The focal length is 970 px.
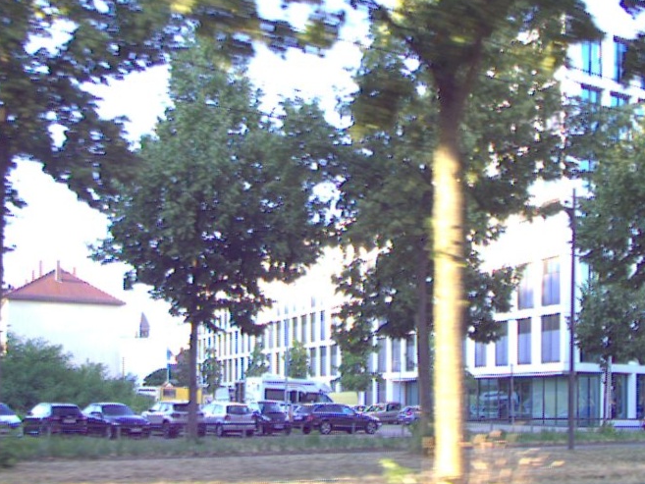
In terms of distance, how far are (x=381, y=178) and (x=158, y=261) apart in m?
10.7

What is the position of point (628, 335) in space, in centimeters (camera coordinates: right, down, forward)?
(1266, 385, 4192)

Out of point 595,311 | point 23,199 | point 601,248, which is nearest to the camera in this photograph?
point 23,199

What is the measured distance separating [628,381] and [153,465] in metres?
53.0

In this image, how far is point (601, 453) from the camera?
2161 centimetres

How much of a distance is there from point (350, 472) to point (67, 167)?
266 inches

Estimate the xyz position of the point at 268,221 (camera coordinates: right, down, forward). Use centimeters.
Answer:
(-171, -57, 2987)

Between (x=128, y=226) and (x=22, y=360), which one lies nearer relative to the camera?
(x=128, y=226)

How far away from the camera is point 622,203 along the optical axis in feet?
93.1

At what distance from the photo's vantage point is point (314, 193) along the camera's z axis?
2227 cm

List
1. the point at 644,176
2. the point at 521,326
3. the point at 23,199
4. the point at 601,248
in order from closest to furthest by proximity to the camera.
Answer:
the point at 23,199 → the point at 644,176 → the point at 601,248 → the point at 521,326

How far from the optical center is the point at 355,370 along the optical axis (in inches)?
2866

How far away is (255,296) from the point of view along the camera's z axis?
106 ft

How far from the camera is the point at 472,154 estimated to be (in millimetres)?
7689

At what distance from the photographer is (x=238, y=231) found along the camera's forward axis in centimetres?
3215

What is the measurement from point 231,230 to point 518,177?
10106 mm

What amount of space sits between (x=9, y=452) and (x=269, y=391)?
3865cm

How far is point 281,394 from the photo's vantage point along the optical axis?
4691cm

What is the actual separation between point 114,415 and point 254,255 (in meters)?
11.9

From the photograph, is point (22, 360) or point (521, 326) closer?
point (22, 360)

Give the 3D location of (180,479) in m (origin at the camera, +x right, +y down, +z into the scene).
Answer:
(-2.09, 3.33, 13.78)

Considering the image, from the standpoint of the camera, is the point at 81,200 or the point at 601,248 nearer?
the point at 81,200

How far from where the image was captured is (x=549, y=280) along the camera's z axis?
2447 inches
